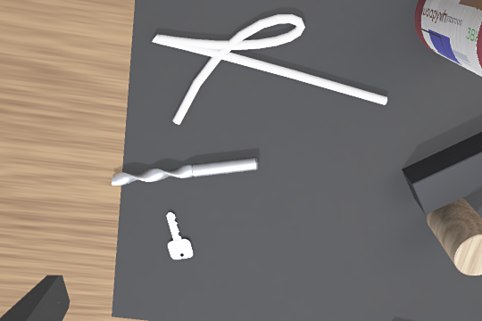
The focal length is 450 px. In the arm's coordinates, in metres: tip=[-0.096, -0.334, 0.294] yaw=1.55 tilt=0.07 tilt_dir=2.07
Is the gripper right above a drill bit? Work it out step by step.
Drill bit: pixel (188, 170)
Spot straight below the gripper: (259, 54)
Gap right in the image: about -0.063 m
Gap up in the image: about -0.095 m
Image right, in the arm's axes = (cos(yaw), sin(yaw)) = (cos(1.55), sin(1.55)) = (0.021, 1.000)
Image up, in the arm's axes = (-sin(yaw), cos(yaw)) = (-1.000, 0.021)
Move = gap right * image right + gap up * image up = -0.063 * (0.021, 1.000) + (-0.095) * (-1.000, 0.021) = (0.094, -0.065) m
New position = tip + move = (-0.096, -0.334) + (0.094, -0.065) = (-0.002, -0.399) m
Length of the move = sqrt(0.094^2 + (-0.065)^2) = 0.114 m
Lined up (within 0.02 m)? 0.114 >= 0.02, so no
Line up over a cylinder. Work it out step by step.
Cylinder: pixel (466, 238)
Spot straight below the gripper: (259, 54)
Gap right in the image: about 0.160 m
Gap up in the image: about -0.139 m
Image right, in the arm's axes = (cos(yaw), sin(yaw)) = (cos(1.55), sin(1.55)) = (0.021, 1.000)
Image up, in the arm's axes = (-sin(yaw), cos(yaw)) = (-1.000, 0.021)
Move = gap right * image right + gap up * image up = 0.160 * (0.021, 1.000) + (-0.139) * (-1.000, 0.021) = (0.142, 0.157) m
New position = tip + move = (-0.096, -0.334) + (0.142, 0.157) = (0.046, -0.177) m
Length of the move = sqrt(0.142^2 + 0.157^2) = 0.212 m
Lined up already (within 0.02 m)? 0.212 >= 0.02, so no
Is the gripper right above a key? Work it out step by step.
Key: pixel (178, 241)
Spot straight below the gripper: (259, 54)
Gap right in the image: about -0.081 m
Gap up in the image: about -0.169 m
Image right, in the arm's axes = (cos(yaw), sin(yaw)) = (cos(1.55), sin(1.55)) = (0.021, 1.000)
Image up, in the arm's axes = (-sin(yaw), cos(yaw)) = (-1.000, 0.021)
Move = gap right * image right + gap up * image up = -0.081 * (0.021, 1.000) + (-0.169) * (-1.000, 0.021) = (0.167, -0.085) m
New position = tip + move = (-0.096, -0.334) + (0.167, -0.085) = (0.071, -0.419) m
Length of the move = sqrt(0.167^2 + (-0.085)^2) = 0.187 m
Lined up (within 0.02 m)? 0.187 >= 0.02, so no
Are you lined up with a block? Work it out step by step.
Block: pixel (460, 170)
Spot straight below the gripper: (259, 54)
Gap right in the image: about 0.162 m
Gap up in the image: about -0.095 m
Image right, in the arm's axes = (cos(yaw), sin(yaw)) = (cos(1.55), sin(1.55)) = (0.021, 1.000)
Image up, in the arm's axes = (-sin(yaw), cos(yaw)) = (-1.000, 0.021)
Move = gap right * image right + gap up * image up = 0.162 * (0.021, 1.000) + (-0.095) * (-1.000, 0.021) = (0.098, 0.160) m
New position = tip + move = (-0.096, -0.334) + (0.098, 0.160) = (0.002, -0.174) m
Length of the move = sqrt(0.098^2 + 0.160^2) = 0.188 m
Lined up (within 0.02 m)? 0.188 >= 0.02, so no
